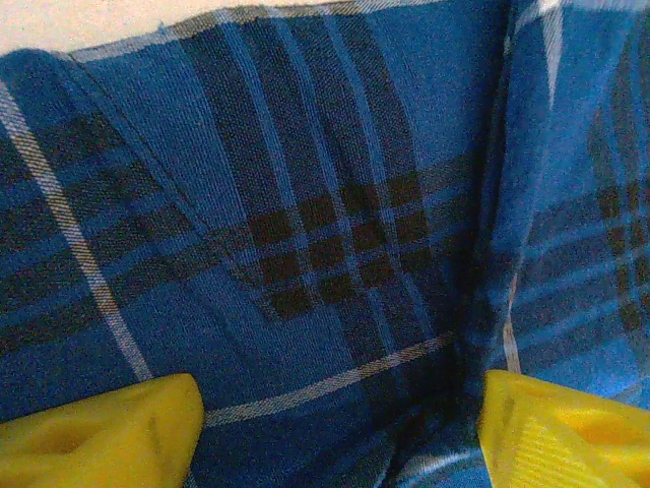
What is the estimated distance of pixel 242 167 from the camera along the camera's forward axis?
79 mm

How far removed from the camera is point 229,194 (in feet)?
0.26

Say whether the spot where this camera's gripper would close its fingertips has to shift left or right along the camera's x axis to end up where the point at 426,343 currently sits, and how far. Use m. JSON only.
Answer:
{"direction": "right", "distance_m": 0.022}

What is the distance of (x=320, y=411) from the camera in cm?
9.1

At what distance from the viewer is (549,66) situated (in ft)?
0.29

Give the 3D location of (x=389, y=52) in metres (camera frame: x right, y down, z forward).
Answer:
(0.013, -0.040, 0.083)

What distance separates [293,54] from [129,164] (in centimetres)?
3.8

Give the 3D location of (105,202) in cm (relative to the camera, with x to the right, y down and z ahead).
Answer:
(-4.1, -0.8, 7.4)

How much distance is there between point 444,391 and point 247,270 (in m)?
0.06

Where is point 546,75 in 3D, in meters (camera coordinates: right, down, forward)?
(0.049, -0.037, 0.087)

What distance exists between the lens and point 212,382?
86 millimetres

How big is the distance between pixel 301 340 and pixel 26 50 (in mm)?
72

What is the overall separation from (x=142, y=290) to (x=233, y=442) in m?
0.04

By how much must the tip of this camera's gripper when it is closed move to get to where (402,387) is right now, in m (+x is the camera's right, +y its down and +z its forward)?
(0.017, 0.000, 0.001)

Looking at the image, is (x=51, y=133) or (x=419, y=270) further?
(x=419, y=270)

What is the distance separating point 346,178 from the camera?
86mm

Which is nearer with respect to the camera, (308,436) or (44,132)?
(44,132)

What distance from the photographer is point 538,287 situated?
0.318ft

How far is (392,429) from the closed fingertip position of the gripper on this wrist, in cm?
1.7

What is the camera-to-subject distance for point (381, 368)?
0.303 feet

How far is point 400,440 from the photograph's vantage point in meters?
0.09
